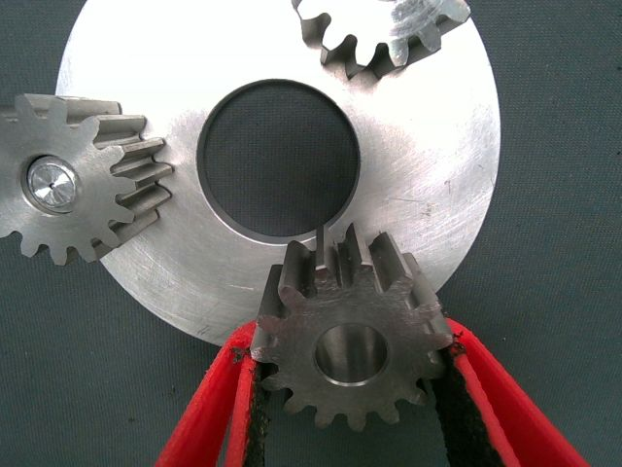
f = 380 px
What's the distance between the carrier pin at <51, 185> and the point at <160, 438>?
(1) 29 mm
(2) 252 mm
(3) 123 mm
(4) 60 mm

(3)

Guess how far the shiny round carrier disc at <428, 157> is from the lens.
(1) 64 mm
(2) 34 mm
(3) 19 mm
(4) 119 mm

(4)

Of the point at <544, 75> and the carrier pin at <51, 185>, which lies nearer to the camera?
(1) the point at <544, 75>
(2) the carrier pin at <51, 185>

(2)

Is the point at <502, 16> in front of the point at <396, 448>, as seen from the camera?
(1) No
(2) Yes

(2)

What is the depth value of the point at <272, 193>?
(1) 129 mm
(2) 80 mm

(1)

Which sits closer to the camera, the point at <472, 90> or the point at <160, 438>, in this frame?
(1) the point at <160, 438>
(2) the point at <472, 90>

(2)

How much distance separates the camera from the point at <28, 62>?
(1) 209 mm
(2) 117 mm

(2)

